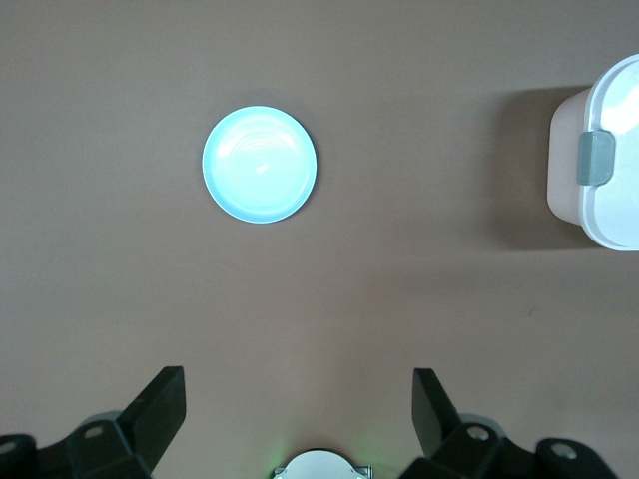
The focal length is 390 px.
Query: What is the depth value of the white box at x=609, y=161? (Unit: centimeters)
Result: 46.6 cm
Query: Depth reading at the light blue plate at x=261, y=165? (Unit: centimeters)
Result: 62.4 cm
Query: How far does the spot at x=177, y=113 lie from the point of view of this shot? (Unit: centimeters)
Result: 62.4 cm
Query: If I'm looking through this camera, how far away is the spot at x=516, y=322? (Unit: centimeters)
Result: 66.9 cm
